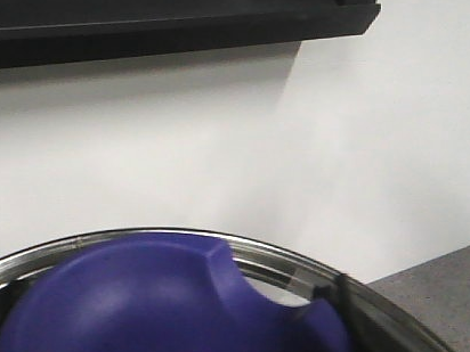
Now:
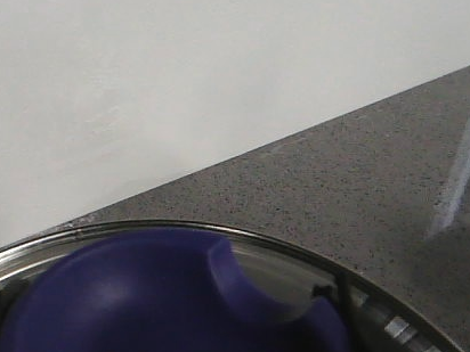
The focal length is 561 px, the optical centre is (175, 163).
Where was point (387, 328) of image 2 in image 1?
on the gripper
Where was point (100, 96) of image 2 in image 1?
hidden
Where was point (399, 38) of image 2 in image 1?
[425, 216]
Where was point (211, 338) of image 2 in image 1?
moved
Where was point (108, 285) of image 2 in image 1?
moved
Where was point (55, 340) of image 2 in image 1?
on the gripper
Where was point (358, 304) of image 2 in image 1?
on the gripper
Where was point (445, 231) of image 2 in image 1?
out of view
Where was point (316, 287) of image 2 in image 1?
on the gripper
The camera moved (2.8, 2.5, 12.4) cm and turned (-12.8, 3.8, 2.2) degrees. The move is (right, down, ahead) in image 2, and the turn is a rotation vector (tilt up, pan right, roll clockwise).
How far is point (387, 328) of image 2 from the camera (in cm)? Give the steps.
In image 1: it moves with the camera, so can't triangulate
Depth ≈ 9.4 cm
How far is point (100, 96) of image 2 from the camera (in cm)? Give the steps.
In image 1: hidden, so can't triangulate
Depth ≈ 38.7 cm
